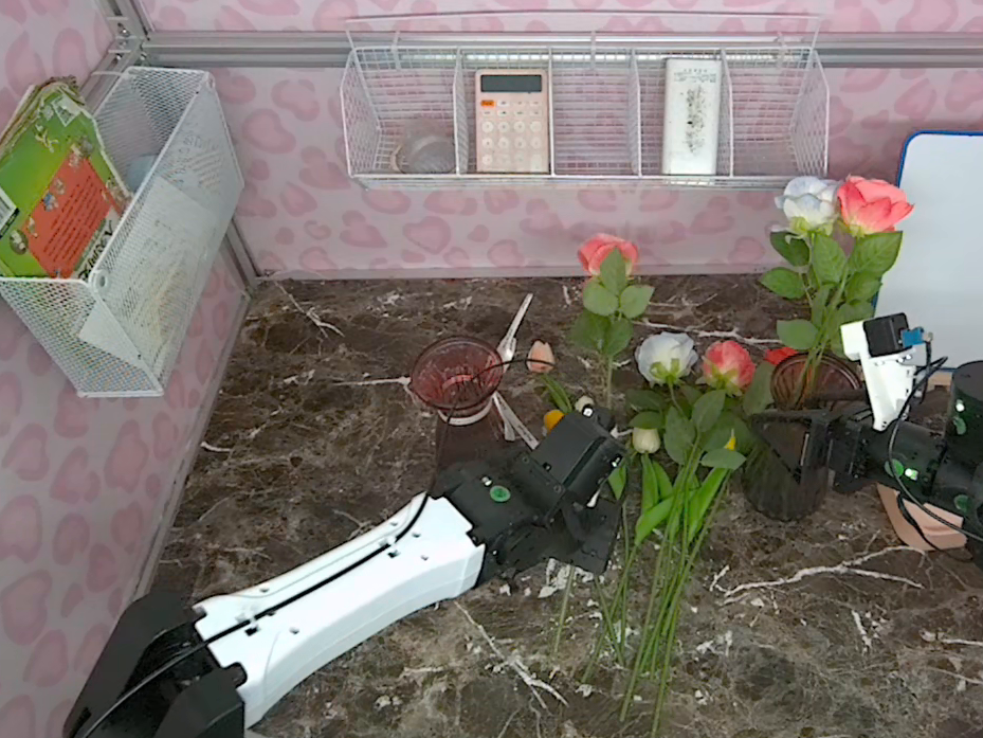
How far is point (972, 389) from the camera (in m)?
0.571
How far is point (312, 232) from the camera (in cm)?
121.0
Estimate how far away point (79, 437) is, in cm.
90.0
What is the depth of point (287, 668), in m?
0.447
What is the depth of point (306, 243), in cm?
122.6
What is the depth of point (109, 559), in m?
0.937
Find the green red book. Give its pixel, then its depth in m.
(55, 194), 0.743 m
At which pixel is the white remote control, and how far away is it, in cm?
(691, 87), 93.7 cm
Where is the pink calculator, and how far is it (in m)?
(511, 106), 0.955 m
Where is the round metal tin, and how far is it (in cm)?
(425, 155), 95.0 cm
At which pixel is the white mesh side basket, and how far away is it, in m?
(123, 325), 0.737 m
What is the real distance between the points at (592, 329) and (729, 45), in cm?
37.7
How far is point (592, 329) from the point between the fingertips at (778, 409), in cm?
26.4
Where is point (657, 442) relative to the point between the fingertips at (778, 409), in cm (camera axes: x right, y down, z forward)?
-8.9, 6.6, 26.6
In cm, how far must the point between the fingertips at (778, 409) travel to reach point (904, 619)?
33.9
